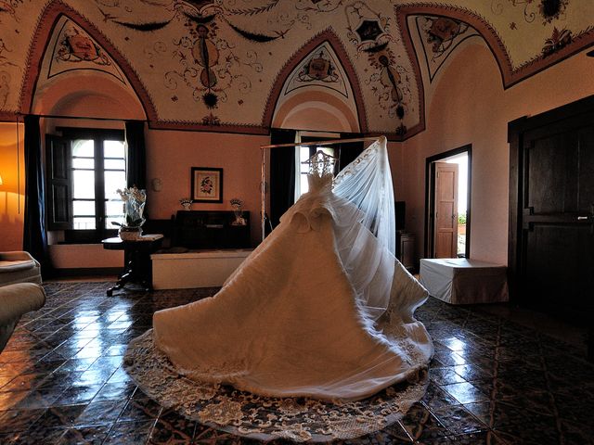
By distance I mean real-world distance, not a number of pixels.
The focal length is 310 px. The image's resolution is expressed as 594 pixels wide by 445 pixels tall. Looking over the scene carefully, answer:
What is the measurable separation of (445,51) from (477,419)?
5.35 meters

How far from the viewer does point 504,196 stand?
4176 millimetres

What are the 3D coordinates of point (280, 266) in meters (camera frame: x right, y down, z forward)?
(-0.12, 0.34, 2.35)

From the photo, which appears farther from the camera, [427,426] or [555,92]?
[555,92]

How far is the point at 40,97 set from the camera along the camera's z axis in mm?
5621

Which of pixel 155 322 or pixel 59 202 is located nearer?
pixel 155 322

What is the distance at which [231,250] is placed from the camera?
5.30m

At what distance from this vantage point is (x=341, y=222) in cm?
256

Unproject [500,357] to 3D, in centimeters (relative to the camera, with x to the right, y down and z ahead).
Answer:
(163, 108, 245)

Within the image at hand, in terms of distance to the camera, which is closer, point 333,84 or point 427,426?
point 427,426

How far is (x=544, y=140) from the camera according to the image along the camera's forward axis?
3596mm

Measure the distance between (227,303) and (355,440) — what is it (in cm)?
118

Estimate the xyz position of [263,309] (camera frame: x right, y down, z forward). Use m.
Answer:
(-0.25, 0.64, 2.26)

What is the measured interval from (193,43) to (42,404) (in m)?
5.44

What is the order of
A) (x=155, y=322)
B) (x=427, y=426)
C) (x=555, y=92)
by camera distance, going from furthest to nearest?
(x=555, y=92) > (x=155, y=322) > (x=427, y=426)

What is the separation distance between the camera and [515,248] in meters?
3.96

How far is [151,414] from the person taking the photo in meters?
1.71

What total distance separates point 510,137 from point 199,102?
521 cm

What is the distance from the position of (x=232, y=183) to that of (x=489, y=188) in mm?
4484

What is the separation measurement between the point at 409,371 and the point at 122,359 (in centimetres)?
213

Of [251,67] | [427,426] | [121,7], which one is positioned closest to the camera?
[427,426]

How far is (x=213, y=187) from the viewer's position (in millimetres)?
6180

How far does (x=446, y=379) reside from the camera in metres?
2.09
